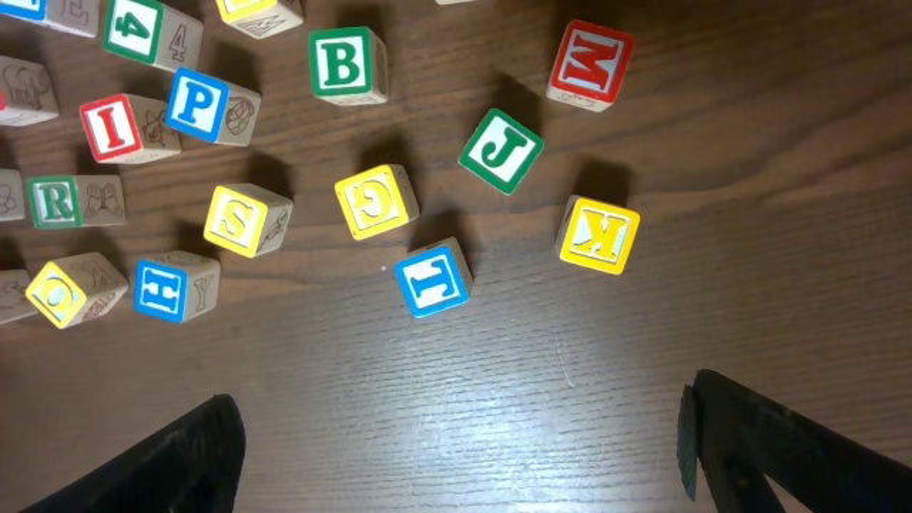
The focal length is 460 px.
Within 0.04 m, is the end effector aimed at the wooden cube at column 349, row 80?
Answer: no
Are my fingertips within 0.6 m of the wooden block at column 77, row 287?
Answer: yes
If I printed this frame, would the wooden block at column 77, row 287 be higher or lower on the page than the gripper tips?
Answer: In the frame, the wooden block at column 77, row 287 appears higher than the gripper tips.
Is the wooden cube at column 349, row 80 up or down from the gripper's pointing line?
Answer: To aim directly at the wooden cube at column 349, row 80, the end effector must shift, in its own frame, up.
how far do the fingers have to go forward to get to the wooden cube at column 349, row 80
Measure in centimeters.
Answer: 15.9 cm along the approach axis.
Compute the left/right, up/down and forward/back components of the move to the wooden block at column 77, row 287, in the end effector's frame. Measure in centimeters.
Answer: Shift 21.0 cm left, 5.2 cm down and 15.2 cm forward.
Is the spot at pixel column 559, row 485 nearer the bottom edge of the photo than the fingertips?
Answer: Yes.
